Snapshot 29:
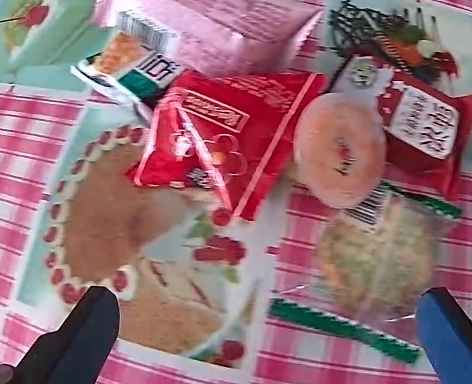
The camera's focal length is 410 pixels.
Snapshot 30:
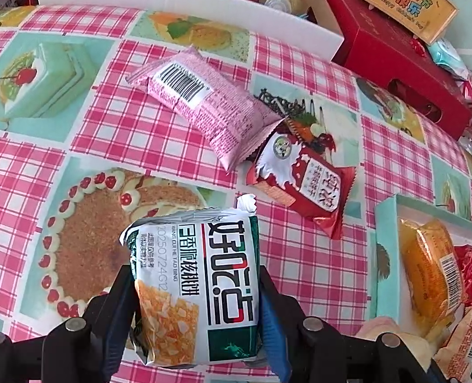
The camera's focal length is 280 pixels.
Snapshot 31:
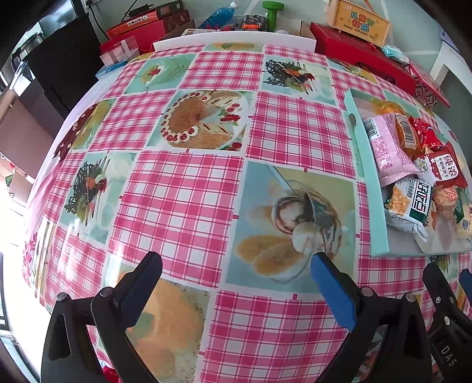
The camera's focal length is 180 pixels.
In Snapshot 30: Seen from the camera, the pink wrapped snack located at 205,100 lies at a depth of 179 millimeters.
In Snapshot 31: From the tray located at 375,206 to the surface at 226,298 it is 160 millimeters.
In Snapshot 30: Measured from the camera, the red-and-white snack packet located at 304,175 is 192 millimeters away.
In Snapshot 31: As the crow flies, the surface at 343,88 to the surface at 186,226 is 323 millimeters.
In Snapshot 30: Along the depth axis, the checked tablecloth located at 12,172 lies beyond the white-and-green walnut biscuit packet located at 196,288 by 57 millimeters.
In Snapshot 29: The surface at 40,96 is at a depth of 228 millimeters.
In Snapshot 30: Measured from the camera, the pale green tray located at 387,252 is 199 millimeters away.
